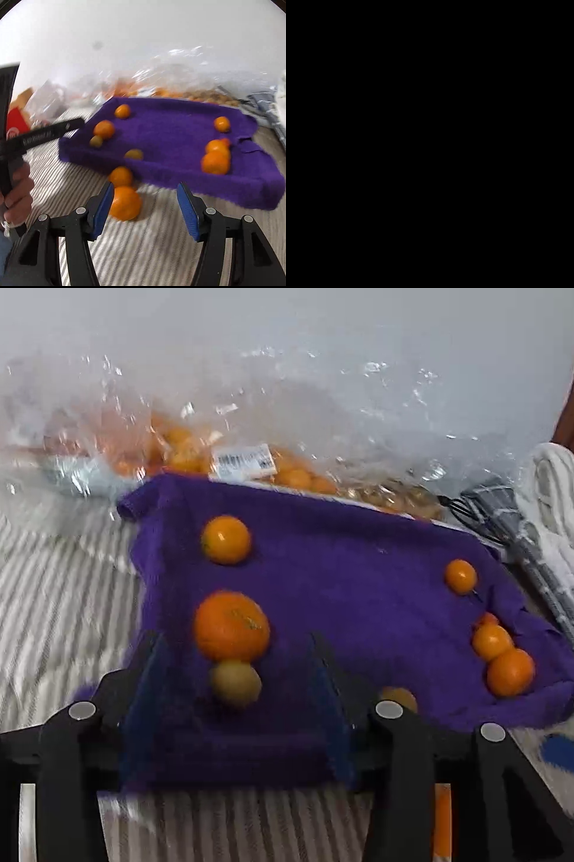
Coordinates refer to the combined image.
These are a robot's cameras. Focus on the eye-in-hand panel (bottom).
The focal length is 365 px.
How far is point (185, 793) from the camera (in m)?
0.135
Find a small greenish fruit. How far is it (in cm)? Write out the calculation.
Pixel: (236, 683)
Opposite edges: (216, 694), (256, 671)
Size in the image = sqrt((256 - 216)^2 + (694 - 671)^2) = 46 px
Physical size: about 2.2 cm
Depth = focal length * physical size / size in the image = 365 * 2.2 / 46 = 17.5 cm
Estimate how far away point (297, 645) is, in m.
0.214
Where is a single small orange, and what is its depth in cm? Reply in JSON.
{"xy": [460, 575], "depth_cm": 29.1}
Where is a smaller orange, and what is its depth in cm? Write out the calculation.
Pixel: (227, 540)
Opposite edges: (201, 540), (252, 540)
Size in the image = 252 - 201 = 51 px
Physical size: about 3.5 cm
Depth = focal length * physical size / size in the image = 365 * 3.5 / 51 = 25.0 cm
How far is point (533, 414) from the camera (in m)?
0.460
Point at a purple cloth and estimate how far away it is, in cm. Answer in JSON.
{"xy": [359, 587], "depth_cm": 27.3}
